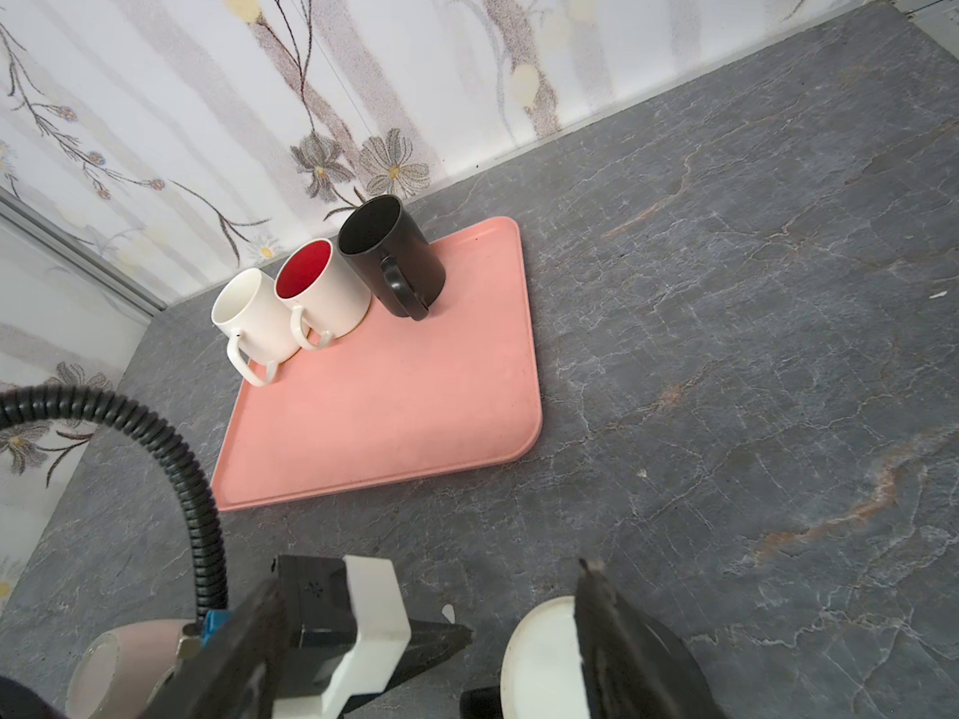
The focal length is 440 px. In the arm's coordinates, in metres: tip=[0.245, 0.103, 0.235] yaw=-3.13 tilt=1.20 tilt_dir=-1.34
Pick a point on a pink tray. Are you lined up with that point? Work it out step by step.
Pink tray: pixel (397, 409)
Where the gripper would land if it went straight down: (622, 676)
Error right in the picture ≈ -0.153 m
Error up in the picture ≈ 0.208 m
Picture right, in the arm's axes = (cos(yaw), sin(yaw)) = (cos(-3.13), sin(-3.13)) = (-1.000, -0.012)
Picture up, in the arm's axes = (-sin(yaw), cos(yaw)) = (0.012, -1.000)
Move = error right · picture right + error up · picture up = -0.153 · (-1.000, -0.012) + 0.208 · (0.012, -1.000) = (0.155, -0.206) m
New position = tip + move = (0.245, 0.103) + (0.155, -0.206) = (0.400, -0.103) m
Distance to move = √(0.155² + (-0.206)²) = 0.258 m
Lined up (within 0.02 m)? 0.258 ≥ 0.02, so no
